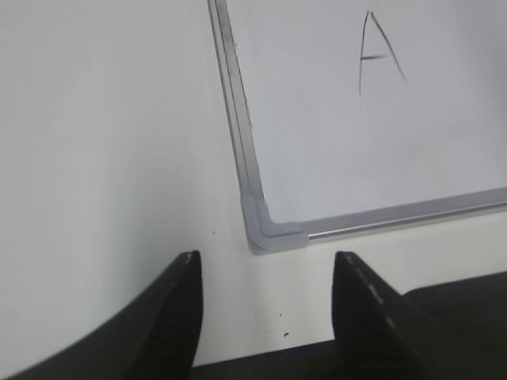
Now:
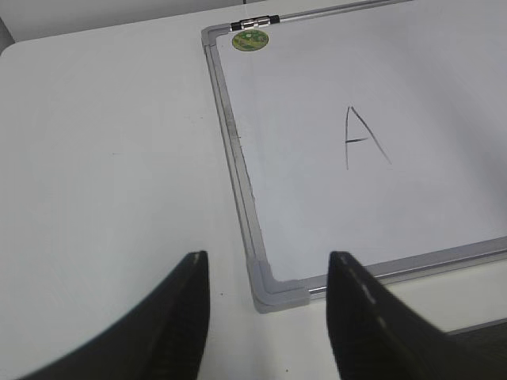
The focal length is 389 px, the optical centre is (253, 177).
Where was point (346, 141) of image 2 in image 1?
[361, 58]
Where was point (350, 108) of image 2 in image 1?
[369, 13]
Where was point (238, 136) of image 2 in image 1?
[234, 43]
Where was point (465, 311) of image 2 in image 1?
[469, 262]
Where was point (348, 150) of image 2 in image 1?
[362, 70]
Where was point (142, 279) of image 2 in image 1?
[124, 212]
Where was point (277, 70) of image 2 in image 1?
out of view
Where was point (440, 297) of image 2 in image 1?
[445, 245]
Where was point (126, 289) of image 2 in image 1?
[107, 223]
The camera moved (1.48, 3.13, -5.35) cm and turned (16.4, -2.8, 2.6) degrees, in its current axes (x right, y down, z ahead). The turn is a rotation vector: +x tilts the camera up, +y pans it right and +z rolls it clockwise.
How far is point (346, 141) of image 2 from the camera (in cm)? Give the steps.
In image 1: (361, 58)
Lens distortion: small
With the camera's turn undone = (361, 58) rotated by (-16.4, 2.8, -2.6) degrees = (374, 167)
Disparity in x = 374 - 346 = 28 px
Pixels from centre = 374 - 253 = 121 px
Depth = (focal length * move right - pixels from centre * move ahead) / disparity = (389 * 1.48 - 121 * (-5.35)) / 28 = (575.72 - (-647.35)) / 28 = 1223.07 / 28 = 43.7 cm
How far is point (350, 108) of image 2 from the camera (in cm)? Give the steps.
In image 1: (369, 13)
Lens distortion: small
With the camera's turn undone = (369, 13) rotated by (-16.4, 2.8, -2.6) degrees = (376, 126)
Disparity in x = 376 - 350 = 26 px
Pixels from centre = 376 - 253 = 123 px
Depth = (focal length * move right - pixels from centre * move ahead) / disparity = (389 * 1.48 - 123 * (-5.35)) / 26 = (575.72 - (-658.05)) / 26 = 1233.77 / 26 = 47.5 cm
